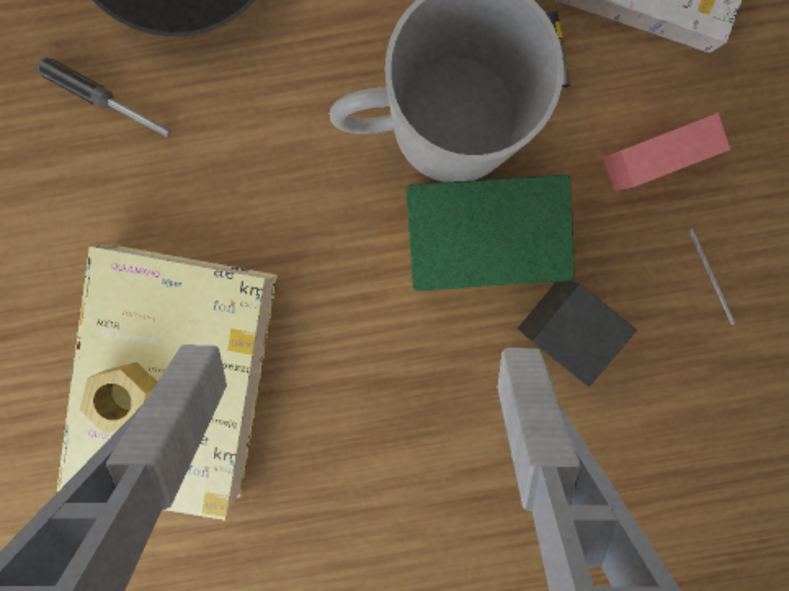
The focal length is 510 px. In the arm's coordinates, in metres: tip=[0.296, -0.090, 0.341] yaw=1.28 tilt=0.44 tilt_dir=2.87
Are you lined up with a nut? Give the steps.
Nut: at (103, 400)
Spot straight below the gripper: (397, 274)
Offset right in the image ≈ -0.195 m
Offset up in the image ≈ -0.085 m
Image right, in the arm's axes = (cos(yaw), sin(yaw)) = (cos(1.28), sin(1.28)) = (0.287, 0.958)
Image up, in the arm's axes = (-sin(yaw), cos(yaw)) = (-0.958, 0.287)
Move = offset right * image right + offset up * image up = -0.195 * (0.287, 0.958) + (-0.085) * (-0.958, 0.287) = (0.025, -0.211) m
Goal = tip + move = (0.296, -0.090) + (0.025, -0.211) = (0.321, -0.301) m
Length of the move = sqrt(0.025^2 + (-0.211)^2) = 0.212 m
Lined up (within 0.02 m)? 0.212 >= 0.02, so no
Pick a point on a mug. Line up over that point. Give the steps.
Mug: at (464, 79)
Spot straight below the gripper: (397, 274)
Offset right in the image ≈ 0.045 m
Offset up in the image ≈ 0.141 m
Image right, in the arm's axes = (cos(yaw), sin(yaw)) = (cos(1.28), sin(1.28)) = (0.287, 0.958)
Image up, in the arm's axes = (-sin(yaw), cos(yaw)) = (-0.958, 0.287)
Move = offset right * image right + offset up * image up = 0.045 * (0.287, 0.958) + 0.141 * (-0.958, 0.287) = (-0.122, 0.084) m
Goal = tip + move = (0.296, -0.090) + (-0.122, 0.084) = (0.174, -0.006) m
Length of the move = sqrt((-0.122)^2 + 0.084^2) = 0.148 m
Lined up already (within 0.02 m)? 0.148 >= 0.02, so no
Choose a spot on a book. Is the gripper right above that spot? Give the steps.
Book: at (149, 332)
Spot straight below the gripper: (397, 274)
Offset right in the image ≈ -0.168 m
Offset up in the image ≈ -0.040 m
Image right, in the arm's axes = (cos(yaw), sin(yaw)) = (cos(1.28), sin(1.28)) = (0.287, 0.958)
Image up, in the arm's axes = (-sin(yaw), cos(yaw)) = (-0.958, 0.287)
Move = offset right * image right + offset up * image up = -0.168 * (0.287, 0.958) + (-0.040) * (-0.958, 0.287) = (-0.010, -0.172) m
Goal = tip + move = (0.296, -0.090) + (-0.010, -0.172) = (0.286, -0.262) m
Length of the move = sqrt((-0.010)^2 + (-0.172)^2) = 0.172 m
Lined up (within 0.02 m)? 0.172 >= 0.02, so no
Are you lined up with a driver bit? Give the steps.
Driver bit: at (711, 276)
Spot straight below the gripper: (397, 274)
Offset right in the image ≈ 0.232 m
Offset up in the image ≈ 0.003 m
Image right, in the arm's axes = (cos(yaw), sin(yaw)) = (cos(1.28), sin(1.28)) = (0.287, 0.958)
Image up, in the arm's axes = (-sin(yaw), cos(yaw)) = (-0.958, 0.287)
Move = offset right * image right + offset up * image up = 0.232 * (0.287, 0.958) + 0.003 * (-0.958, 0.287) = (0.064, 0.223) m
Goal = tip + move = (0.296, -0.090) + (0.064, 0.223) = (0.360, 0.133) m
Length of the move = sqrt(0.064^2 + 0.223^2) = 0.232 m
Lined up (within 0.02 m)? 0.232 >= 0.02, so no
